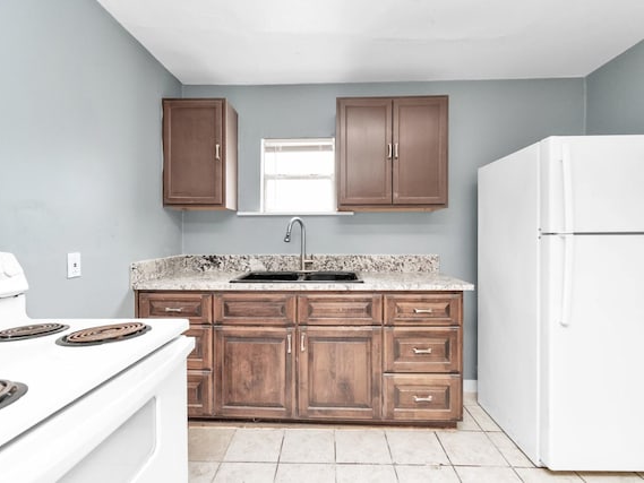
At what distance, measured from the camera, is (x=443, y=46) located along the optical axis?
7.62 ft

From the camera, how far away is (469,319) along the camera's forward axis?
2.82m

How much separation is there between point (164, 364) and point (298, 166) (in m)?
2.28

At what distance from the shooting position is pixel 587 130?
2.76m

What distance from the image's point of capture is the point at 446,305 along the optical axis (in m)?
2.17

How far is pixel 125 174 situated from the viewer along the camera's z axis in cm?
208

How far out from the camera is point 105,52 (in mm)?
1891

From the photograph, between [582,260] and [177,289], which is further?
[177,289]

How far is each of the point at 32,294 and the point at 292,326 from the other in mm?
1272

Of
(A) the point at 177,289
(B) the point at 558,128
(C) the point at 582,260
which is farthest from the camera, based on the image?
(B) the point at 558,128

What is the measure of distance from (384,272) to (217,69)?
1.93 metres

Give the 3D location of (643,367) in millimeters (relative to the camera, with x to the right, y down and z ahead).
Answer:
(1549, 606, 1761)

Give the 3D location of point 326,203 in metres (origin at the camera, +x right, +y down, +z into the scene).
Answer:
(0.04, -0.31, 2.91)

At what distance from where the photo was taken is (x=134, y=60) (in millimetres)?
2167

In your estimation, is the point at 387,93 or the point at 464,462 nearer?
the point at 464,462

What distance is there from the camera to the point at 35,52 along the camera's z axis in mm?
1437

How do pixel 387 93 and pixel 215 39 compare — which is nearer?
pixel 215 39

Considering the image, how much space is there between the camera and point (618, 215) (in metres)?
1.75

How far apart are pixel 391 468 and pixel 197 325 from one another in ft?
4.37

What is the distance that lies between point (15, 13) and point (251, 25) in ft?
3.62

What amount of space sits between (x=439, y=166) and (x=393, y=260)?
2.54 ft

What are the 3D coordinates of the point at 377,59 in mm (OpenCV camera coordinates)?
(377, -1241, 2465)

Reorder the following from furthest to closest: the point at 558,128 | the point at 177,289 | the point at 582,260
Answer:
1. the point at 558,128
2. the point at 177,289
3. the point at 582,260
